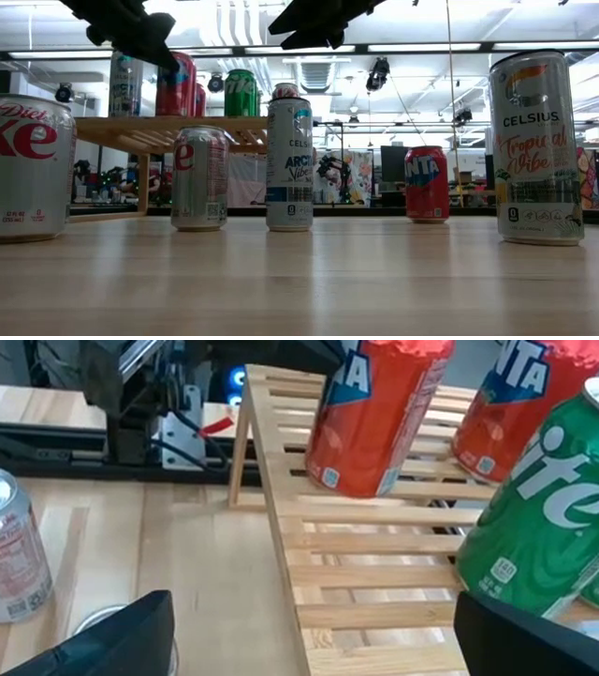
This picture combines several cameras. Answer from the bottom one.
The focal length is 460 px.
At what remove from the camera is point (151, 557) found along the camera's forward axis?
452 millimetres

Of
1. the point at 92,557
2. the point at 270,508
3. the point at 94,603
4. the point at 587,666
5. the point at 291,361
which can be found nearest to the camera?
the point at 587,666

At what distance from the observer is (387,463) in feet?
0.973

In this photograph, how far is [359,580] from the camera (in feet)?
0.858

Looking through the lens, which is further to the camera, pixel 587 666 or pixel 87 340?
pixel 87 340

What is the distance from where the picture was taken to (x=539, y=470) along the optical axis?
21.5 cm

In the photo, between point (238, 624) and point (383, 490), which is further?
point (238, 624)

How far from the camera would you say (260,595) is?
1.461ft

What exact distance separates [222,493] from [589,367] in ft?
1.235

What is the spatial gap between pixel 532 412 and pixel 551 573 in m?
0.136

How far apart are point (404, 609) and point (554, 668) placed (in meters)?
0.180

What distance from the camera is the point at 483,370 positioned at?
3.200m

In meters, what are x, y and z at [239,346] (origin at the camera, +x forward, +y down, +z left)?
(0.251, -0.086, 0.032)

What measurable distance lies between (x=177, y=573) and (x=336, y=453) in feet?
0.755

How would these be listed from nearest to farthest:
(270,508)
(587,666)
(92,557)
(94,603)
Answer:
(587,666)
(270,508)
(94,603)
(92,557)

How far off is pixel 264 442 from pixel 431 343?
13.9 cm

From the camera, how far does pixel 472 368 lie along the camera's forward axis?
3.185 metres

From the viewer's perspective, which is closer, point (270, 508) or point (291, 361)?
point (291, 361)

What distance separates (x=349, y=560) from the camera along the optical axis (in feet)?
0.947

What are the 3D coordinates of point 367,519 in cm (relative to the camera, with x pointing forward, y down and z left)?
(30.3, 0.8, -4.4)

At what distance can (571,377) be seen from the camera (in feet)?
0.983

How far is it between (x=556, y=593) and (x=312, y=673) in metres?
0.132

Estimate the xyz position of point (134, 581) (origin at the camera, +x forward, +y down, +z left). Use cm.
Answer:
(42.6, 7.0, 15.6)
